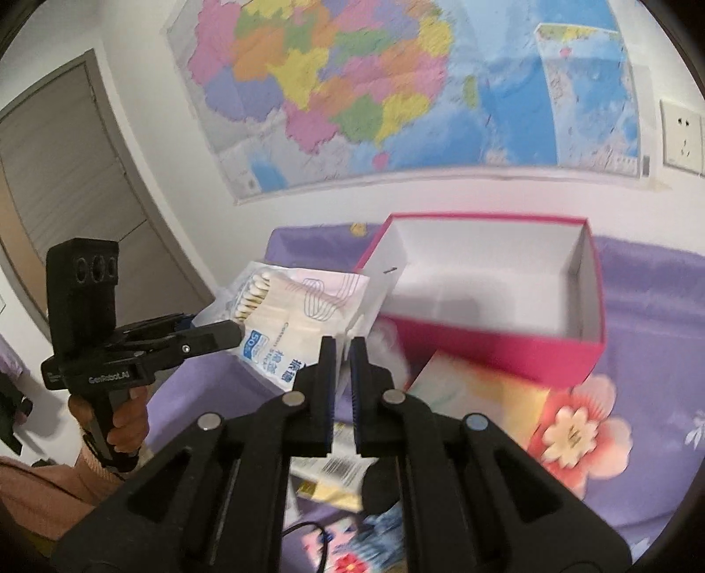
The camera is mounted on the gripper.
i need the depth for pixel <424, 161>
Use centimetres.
36.5
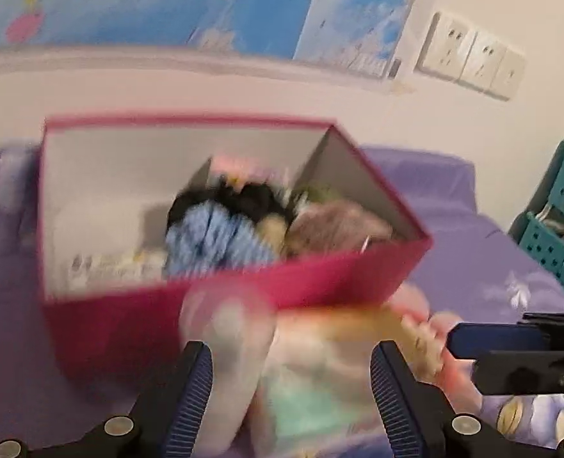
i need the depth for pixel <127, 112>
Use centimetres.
35.7
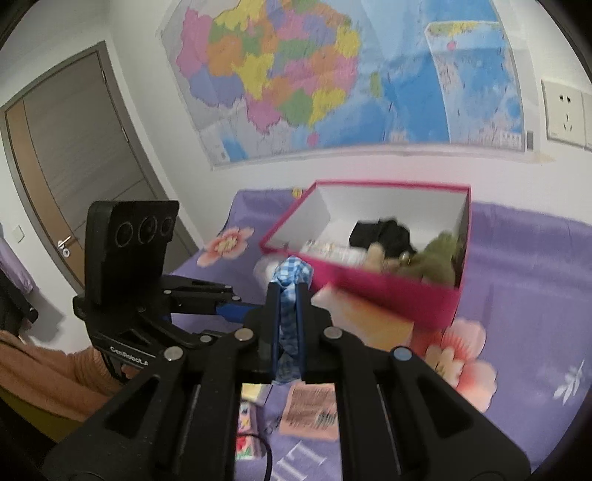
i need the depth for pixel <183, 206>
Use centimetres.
143.5
